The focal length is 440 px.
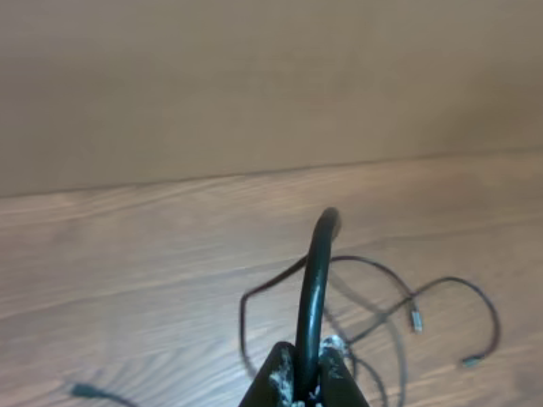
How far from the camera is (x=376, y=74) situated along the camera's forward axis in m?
0.629

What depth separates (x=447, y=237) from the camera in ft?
2.509

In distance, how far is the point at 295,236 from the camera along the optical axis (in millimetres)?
698

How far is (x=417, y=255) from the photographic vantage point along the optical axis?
729 mm

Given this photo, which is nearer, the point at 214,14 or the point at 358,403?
the point at 358,403

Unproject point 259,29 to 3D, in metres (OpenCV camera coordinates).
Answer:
(-0.013, -0.201, 0.515)

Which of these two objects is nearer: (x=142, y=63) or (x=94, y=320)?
(x=142, y=63)

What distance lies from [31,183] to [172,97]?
9.13 inches

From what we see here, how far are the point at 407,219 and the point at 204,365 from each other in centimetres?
42.2

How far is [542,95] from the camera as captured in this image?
0.803m

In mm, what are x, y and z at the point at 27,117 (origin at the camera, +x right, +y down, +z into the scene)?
(-278, -98, 533)

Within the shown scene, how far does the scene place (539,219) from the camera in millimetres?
845

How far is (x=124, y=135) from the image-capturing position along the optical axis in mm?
598

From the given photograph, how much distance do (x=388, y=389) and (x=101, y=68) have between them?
539mm

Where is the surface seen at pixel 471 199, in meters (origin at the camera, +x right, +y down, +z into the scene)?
(0.392, -0.008, 0.833)

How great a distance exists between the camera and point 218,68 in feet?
1.800

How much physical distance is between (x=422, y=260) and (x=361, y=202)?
14.5 centimetres

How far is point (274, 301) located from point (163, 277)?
6.12 inches

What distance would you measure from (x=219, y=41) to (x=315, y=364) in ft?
1.591

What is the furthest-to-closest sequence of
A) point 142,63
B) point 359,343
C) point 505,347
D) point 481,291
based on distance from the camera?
point 481,291
point 505,347
point 359,343
point 142,63

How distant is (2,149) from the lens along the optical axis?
22.09 inches

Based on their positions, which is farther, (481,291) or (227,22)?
(481,291)

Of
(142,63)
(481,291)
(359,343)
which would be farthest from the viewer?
(481,291)
